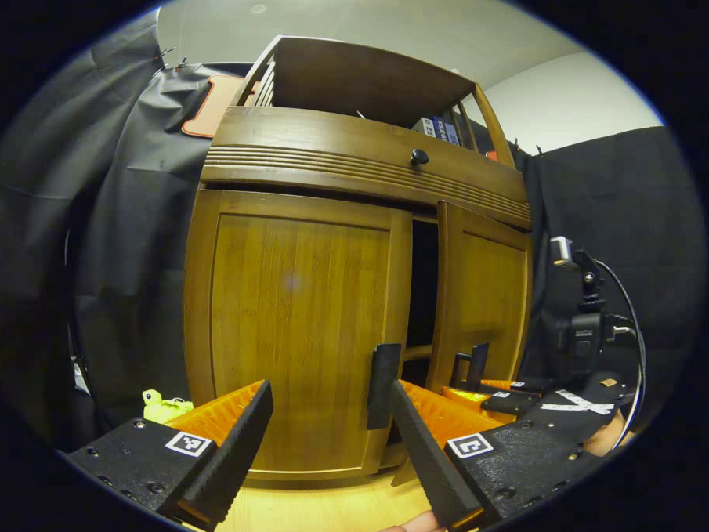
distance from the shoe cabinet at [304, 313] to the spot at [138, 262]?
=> 502 mm.
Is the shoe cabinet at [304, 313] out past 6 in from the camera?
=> Yes.
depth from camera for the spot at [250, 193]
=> 266 mm.
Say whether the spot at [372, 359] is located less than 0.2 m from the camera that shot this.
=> No.
